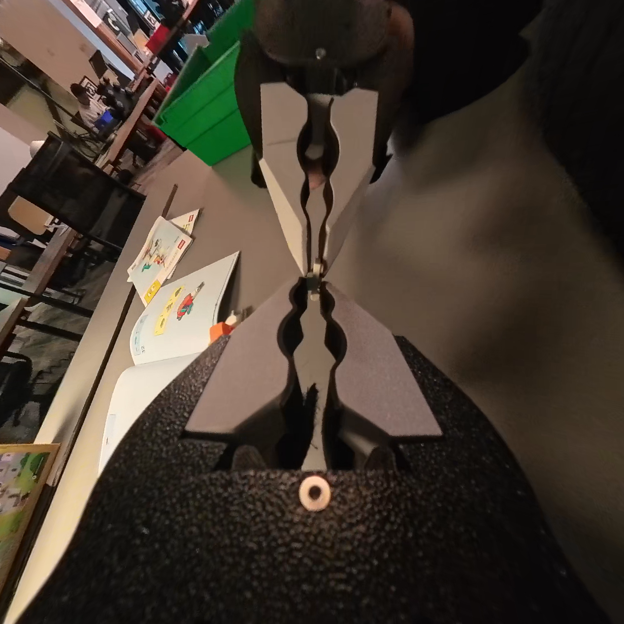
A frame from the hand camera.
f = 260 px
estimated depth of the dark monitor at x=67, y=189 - 158.9 centimeters
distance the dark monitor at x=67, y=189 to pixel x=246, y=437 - 225.3 centimeters
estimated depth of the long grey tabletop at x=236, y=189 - 39.2 centimeters
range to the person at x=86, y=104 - 410.2 centimeters
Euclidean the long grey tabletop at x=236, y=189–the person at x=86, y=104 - 590.5 centimeters
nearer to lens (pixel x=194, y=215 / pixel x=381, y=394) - pixel x=381, y=394
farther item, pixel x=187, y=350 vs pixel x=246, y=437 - pixel x=187, y=350
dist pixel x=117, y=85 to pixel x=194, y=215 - 340.9 centimeters
